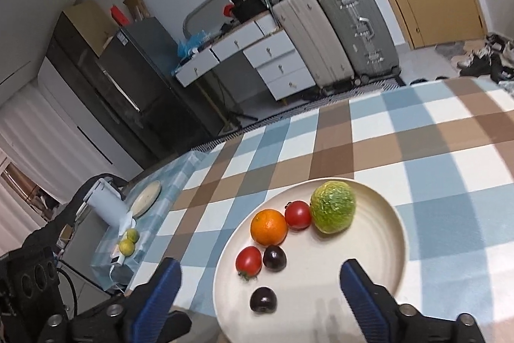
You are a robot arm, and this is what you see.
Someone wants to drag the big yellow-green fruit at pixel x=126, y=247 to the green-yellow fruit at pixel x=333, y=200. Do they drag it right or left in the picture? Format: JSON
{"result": "right"}
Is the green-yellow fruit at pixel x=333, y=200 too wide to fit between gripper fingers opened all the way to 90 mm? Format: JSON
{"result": false}
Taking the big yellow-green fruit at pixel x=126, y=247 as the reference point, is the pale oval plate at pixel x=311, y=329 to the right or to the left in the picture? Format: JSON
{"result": "right"}
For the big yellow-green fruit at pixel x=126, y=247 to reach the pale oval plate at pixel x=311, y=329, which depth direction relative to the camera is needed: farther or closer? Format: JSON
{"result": "closer"}
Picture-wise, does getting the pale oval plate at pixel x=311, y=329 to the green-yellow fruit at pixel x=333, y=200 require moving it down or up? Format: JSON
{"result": "up"}
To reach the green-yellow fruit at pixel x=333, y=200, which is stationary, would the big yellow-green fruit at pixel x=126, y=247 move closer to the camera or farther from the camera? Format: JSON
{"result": "closer"}
